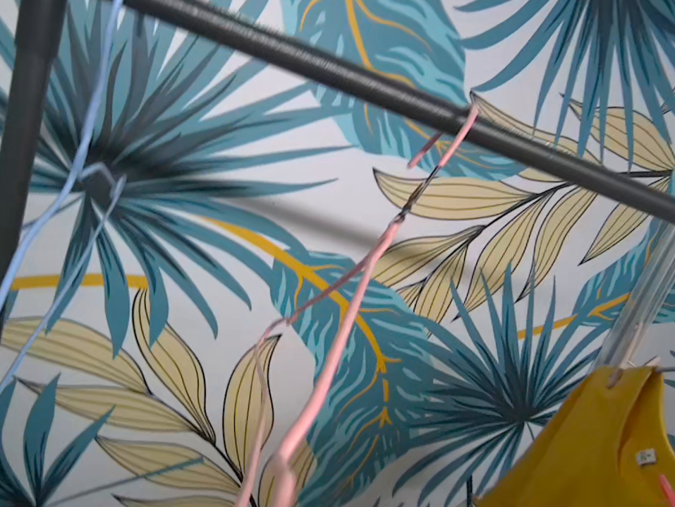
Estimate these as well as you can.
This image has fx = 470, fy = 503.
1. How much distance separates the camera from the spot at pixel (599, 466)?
around 42.1 centimetres
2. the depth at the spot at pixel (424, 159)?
around 67.2 centimetres
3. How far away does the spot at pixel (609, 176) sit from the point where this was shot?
around 32.4 centimetres
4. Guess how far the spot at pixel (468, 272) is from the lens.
around 76.9 centimetres
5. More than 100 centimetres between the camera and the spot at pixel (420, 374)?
nope
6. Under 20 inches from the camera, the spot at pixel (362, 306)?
nope
